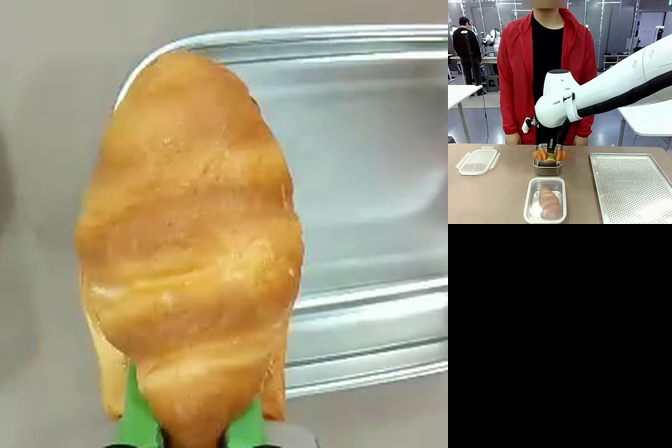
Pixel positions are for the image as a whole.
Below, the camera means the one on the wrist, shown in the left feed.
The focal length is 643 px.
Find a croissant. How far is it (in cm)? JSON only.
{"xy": [191, 238], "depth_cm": 11.9}
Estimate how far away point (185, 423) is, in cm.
11.6
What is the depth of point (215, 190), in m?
0.119
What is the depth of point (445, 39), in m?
0.234
